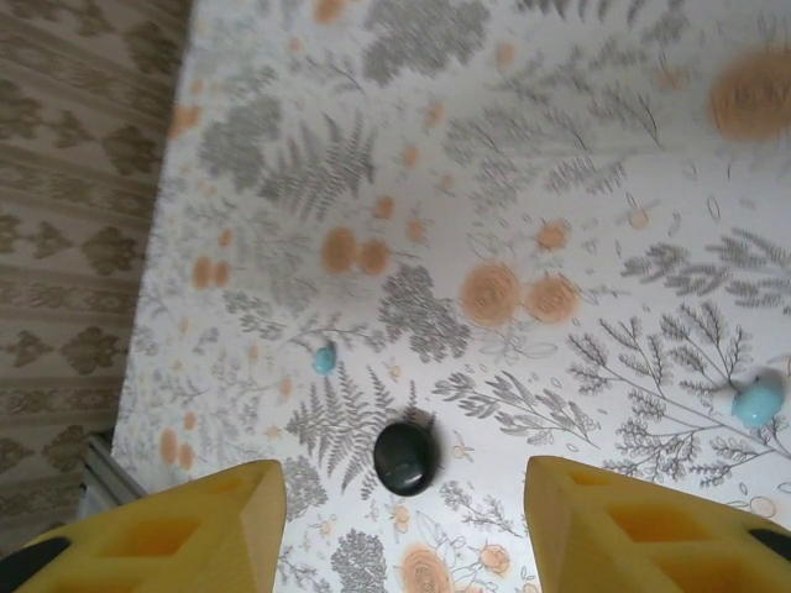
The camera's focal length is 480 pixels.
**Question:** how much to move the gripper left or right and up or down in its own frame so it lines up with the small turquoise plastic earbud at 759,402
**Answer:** The in-plane displacement from the gripper axis to the small turquoise plastic earbud at 759,402 amounts to 15.8cm to the right and 5.9cm down.

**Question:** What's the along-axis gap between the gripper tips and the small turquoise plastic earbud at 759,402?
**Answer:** About 10.0cm, forward only.

